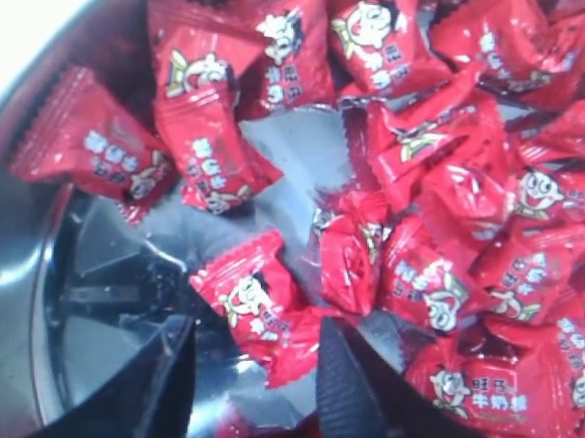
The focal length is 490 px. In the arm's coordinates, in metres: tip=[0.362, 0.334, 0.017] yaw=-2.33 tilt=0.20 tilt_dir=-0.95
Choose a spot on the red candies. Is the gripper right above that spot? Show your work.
Red candies: pixel (249, 302)
Going straight down, the gripper lands at: (257, 325)
Error right in the picture ≈ -0.003 m
Error up in the picture ≈ 0.006 m
Picture right, in the arm's axes = (cos(yaw), sin(yaw)) = (cos(-2.33), sin(-2.33)) = (-0.688, -0.725)
Picture up, in the arm's axes = (-sin(yaw), cos(yaw)) = (0.725, -0.688)
Move = error right × picture right + error up × picture up = -0.003 × (-0.688, -0.725) + 0.006 × (0.725, -0.688) = (0.006, -0.002) m
Target = tip + move = (0.362, 0.334) + (0.006, -0.002) = (0.368, 0.332) m
Distance to move = √(0.006² + (-0.002)²) = 0.006 m
Lined up (within 0.02 m)? 0.006 < 0.02, so yes
